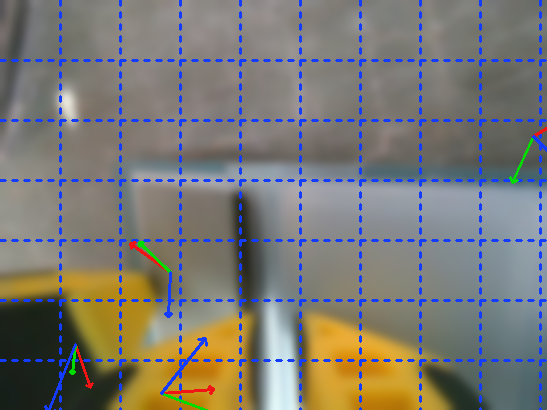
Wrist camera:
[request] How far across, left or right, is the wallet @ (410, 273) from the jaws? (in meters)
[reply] 0.032 metres right
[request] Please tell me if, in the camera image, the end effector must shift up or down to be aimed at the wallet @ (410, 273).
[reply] up
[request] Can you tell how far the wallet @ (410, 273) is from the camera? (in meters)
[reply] about 0.080 metres
